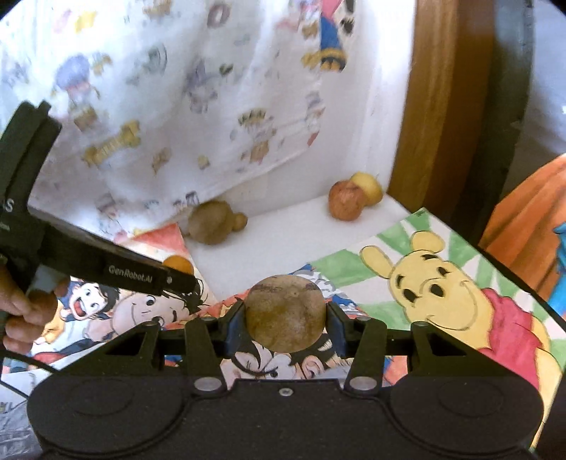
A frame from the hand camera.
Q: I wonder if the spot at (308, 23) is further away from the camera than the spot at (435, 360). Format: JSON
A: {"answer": true}
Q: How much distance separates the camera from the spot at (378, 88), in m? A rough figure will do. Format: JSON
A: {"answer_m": 0.39}
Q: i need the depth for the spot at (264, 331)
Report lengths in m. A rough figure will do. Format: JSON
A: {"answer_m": 0.13}
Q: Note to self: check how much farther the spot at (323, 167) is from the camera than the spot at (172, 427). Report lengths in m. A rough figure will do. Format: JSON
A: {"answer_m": 0.40}
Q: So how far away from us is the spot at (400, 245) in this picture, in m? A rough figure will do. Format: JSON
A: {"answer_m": 0.37}
